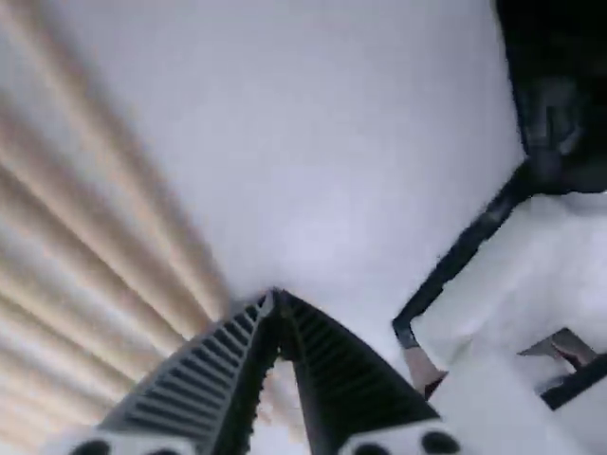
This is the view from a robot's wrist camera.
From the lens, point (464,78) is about 12.5cm away.
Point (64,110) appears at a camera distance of 9.5cm.
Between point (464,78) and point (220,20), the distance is 7.1cm.
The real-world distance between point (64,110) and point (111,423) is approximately 6.6cm.
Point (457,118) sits 13.2cm from the camera.
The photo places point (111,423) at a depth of 8.4cm.
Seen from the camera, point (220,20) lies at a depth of 9.5cm.
